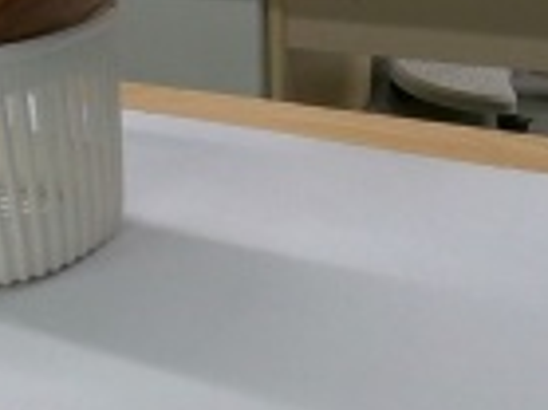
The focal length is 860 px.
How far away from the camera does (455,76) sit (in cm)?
208.2

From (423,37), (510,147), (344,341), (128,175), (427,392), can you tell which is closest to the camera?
(427,392)

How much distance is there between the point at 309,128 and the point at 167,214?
16.9 centimetres

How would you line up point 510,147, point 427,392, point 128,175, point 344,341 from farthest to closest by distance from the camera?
point 510,147
point 128,175
point 344,341
point 427,392

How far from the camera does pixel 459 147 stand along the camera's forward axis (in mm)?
510

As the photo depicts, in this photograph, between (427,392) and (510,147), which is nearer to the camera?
(427,392)

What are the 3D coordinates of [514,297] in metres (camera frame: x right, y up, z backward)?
(0.088, -0.034, -0.332)

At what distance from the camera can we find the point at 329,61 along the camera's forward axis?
1.84 metres

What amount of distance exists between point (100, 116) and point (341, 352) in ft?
0.43

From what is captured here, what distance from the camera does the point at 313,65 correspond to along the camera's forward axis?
176.6 centimetres

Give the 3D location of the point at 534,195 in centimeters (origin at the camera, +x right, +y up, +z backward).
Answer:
(11.6, 0.4, -40.6)

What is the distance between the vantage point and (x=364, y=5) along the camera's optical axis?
1523 millimetres

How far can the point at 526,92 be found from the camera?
212.8 centimetres

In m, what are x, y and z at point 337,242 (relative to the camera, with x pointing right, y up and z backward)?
(0.025, -0.016, -0.368)

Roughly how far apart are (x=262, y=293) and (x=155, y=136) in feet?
0.57

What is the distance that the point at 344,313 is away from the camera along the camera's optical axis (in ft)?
1.06

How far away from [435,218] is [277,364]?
125 millimetres

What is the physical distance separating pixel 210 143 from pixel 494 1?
108.6cm

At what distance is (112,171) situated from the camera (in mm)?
357

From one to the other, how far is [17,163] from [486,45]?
4.174ft

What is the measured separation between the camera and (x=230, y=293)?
1.093ft

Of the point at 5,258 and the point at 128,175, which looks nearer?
the point at 5,258
